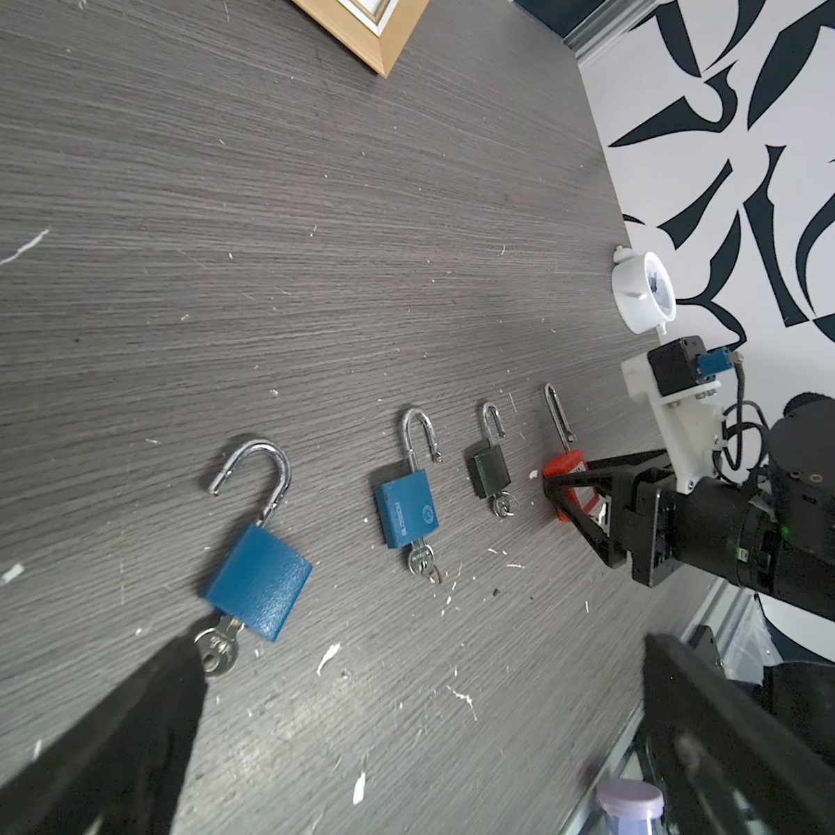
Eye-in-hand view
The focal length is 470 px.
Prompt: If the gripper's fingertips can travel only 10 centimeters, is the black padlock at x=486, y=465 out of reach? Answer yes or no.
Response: Yes.

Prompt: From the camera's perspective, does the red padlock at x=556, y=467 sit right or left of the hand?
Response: Right.

